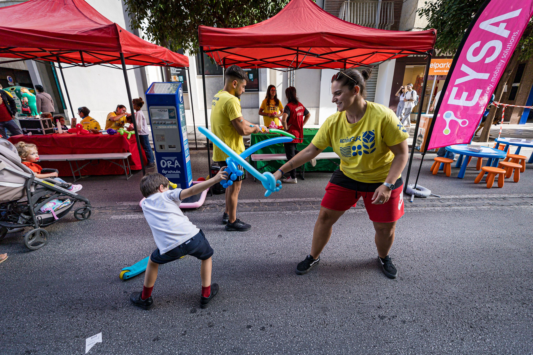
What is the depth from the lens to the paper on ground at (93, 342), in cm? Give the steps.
Opposite edges: (101, 332), (85, 353)
Actual size across the view ~ 20.0 cm
Size in pixels = sqrt((101 - 85)**2 + (353 - 332)**2) = 26 px
Focal length ~ 240 px
Distance = focal length * actual size / size in pixels = 240 * 20.0 / 26 = 184.6 cm
